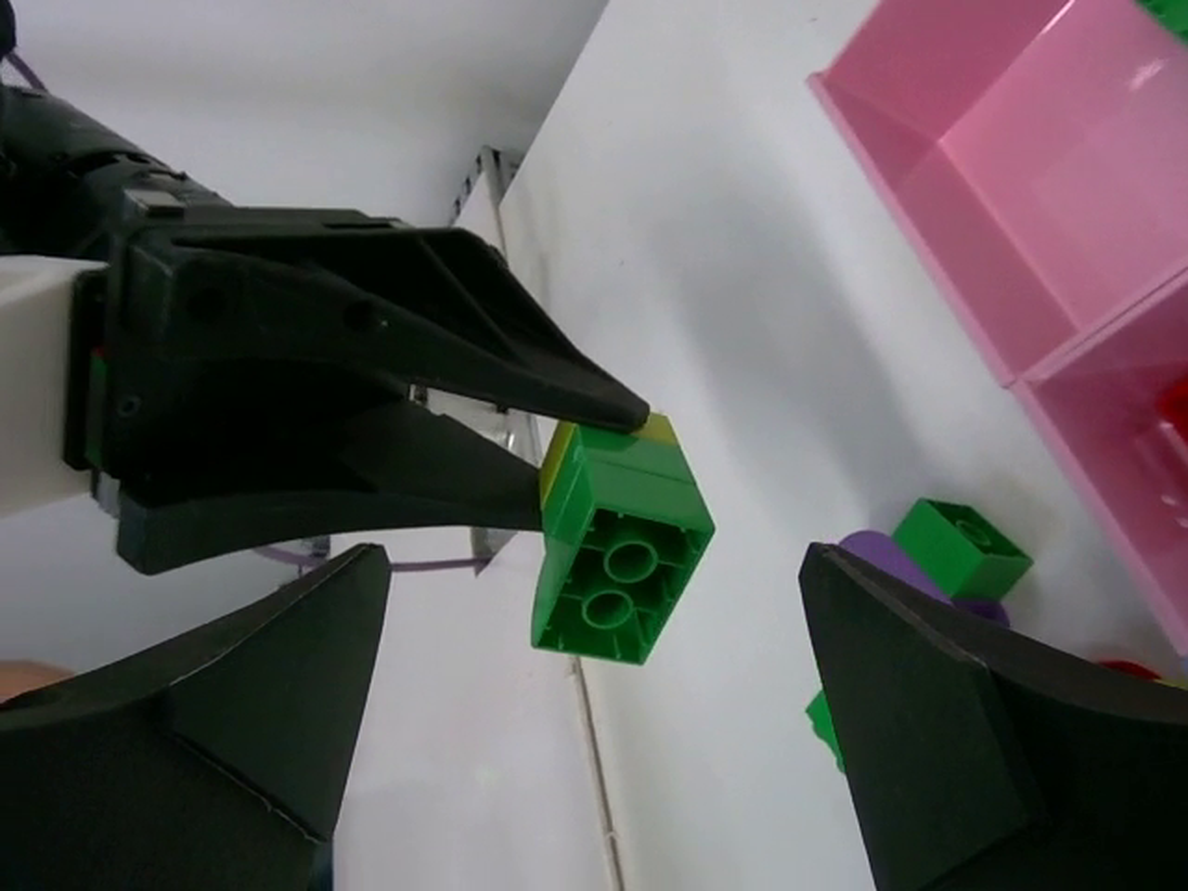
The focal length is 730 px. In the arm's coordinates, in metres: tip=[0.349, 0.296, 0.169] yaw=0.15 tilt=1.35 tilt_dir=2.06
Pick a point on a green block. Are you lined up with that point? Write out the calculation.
Green block: pixel (971, 561)
Where the gripper would land, going straight down: (1042, 607)
Offset right in the picture ~ -0.005 m
Offset up in the picture ~ 0.014 m
Picture right, in the arm's axes = (cos(yaw), sin(yaw)) = (cos(0.15), sin(0.15)) = (0.989, 0.149)
Picture up, in the arm's axes = (-sin(yaw), cos(yaw)) = (-0.149, 0.989)
Move = offset right * picture right + offset up * picture up = -0.005 * (0.989, 0.149) + 0.014 * (-0.149, 0.989) = (-0.007, 0.013) m
New position = tip + move = (0.349, 0.296) + (-0.007, 0.013) = (0.342, 0.309) m
Length of the move = sqrt((-0.007)**2 + 0.013**2) = 0.015 m
Lined up (within 0.02 m)? 0.015 < 0.02, so yes
